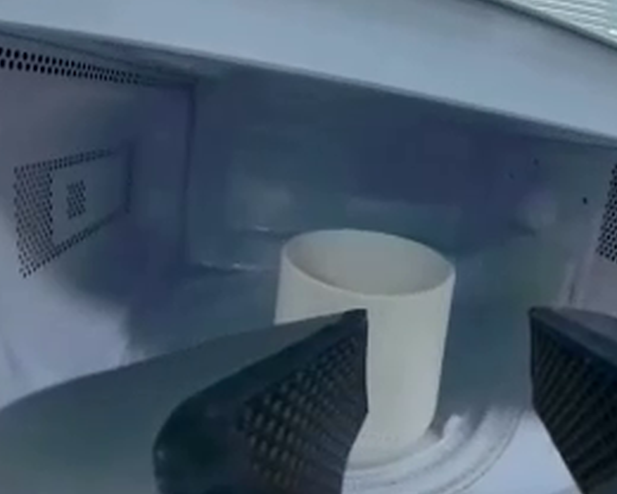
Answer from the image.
Question: Give me the range from the camera to the surface at (x=231, y=46).
Answer: 8.2 centimeters

Question: Please report the distance between the lens and the surface at (x=174, y=136).
Answer: 34.2 centimeters

Question: How far is the surface at (x=589, y=181) from the ribbed turntable at (x=466, y=452)?
Answer: 18.1 centimeters

